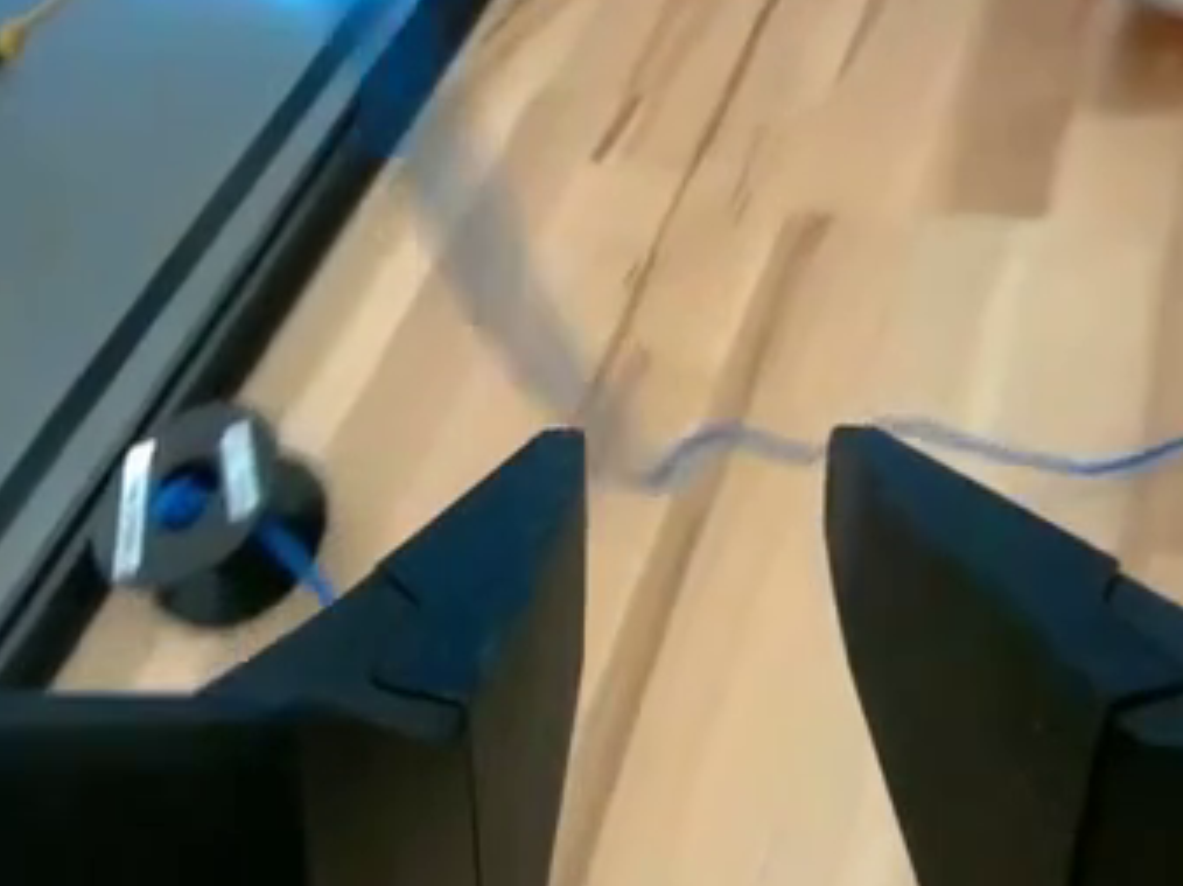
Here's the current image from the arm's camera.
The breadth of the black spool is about seventy-four millimetres.
